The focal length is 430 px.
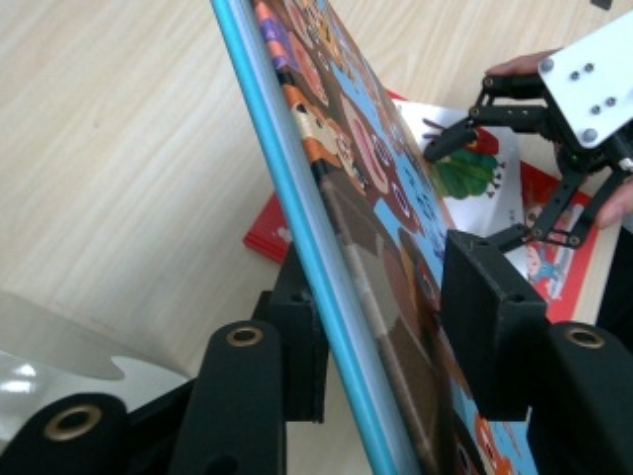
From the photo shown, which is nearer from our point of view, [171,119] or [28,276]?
[28,276]

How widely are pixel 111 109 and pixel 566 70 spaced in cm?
32.2

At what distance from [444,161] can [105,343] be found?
0.265 metres

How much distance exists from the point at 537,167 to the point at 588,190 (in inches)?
1.91

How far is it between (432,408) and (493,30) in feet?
1.418

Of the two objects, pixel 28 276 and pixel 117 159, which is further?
pixel 117 159

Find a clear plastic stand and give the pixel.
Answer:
(20, 386)

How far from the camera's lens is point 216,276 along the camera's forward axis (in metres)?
0.315

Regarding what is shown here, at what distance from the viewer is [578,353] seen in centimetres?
6.2

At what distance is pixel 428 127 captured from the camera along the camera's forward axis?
339 mm

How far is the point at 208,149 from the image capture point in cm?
34.5

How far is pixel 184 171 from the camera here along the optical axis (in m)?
0.338

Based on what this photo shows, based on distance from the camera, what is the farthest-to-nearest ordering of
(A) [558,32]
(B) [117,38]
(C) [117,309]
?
1. (A) [558,32]
2. (B) [117,38]
3. (C) [117,309]

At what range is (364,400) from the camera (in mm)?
64

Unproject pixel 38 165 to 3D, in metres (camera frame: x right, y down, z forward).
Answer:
(-0.204, -0.053, 0.332)

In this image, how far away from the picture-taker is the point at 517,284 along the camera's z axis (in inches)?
3.07

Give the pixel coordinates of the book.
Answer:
(366, 157)

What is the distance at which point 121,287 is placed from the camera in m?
0.308

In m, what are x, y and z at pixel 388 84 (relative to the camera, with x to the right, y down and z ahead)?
(0.064, -0.136, 0.376)
